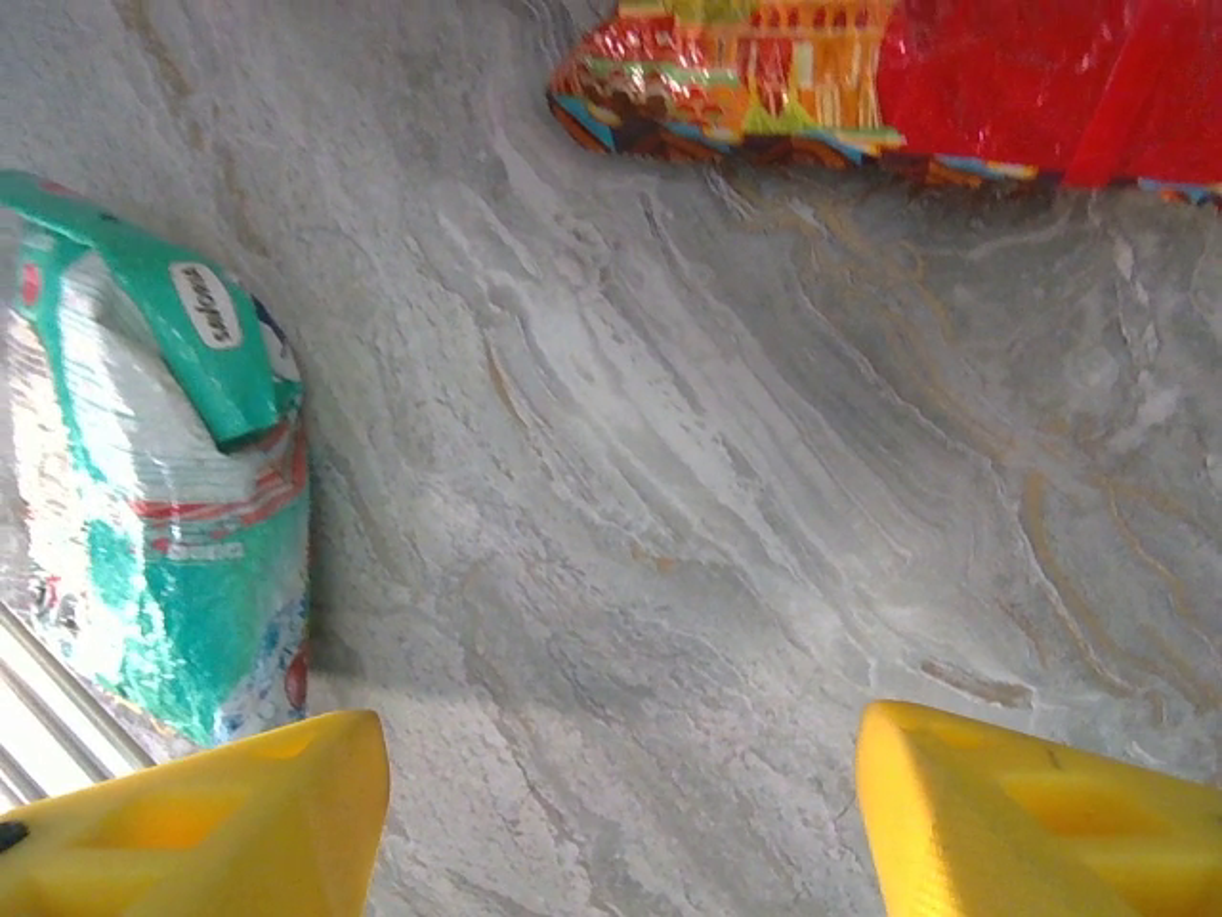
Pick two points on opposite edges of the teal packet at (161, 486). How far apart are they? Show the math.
Physical span ≈ 13.1 cm
Endpoints: (147, 233), (175, 735)
Apparent span = √((175 − 147)² + (735 − 233)²) = 503 px
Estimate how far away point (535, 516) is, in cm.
19.9
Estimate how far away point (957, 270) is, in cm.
16.3
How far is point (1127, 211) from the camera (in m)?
0.153
